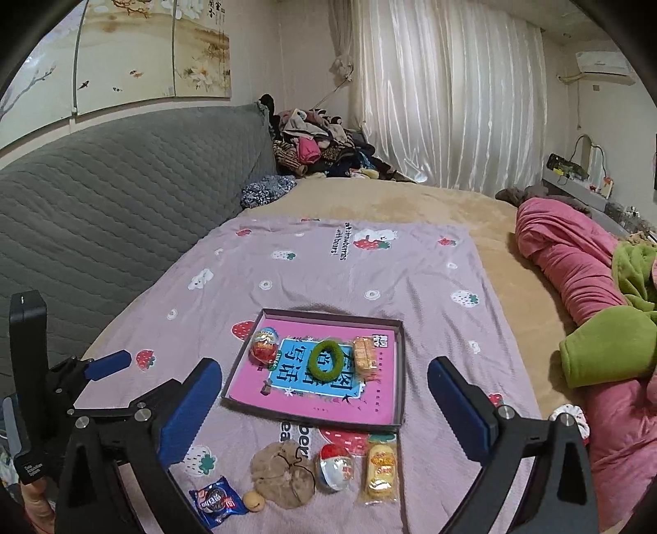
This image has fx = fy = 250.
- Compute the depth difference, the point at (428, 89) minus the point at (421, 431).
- 1367 mm.
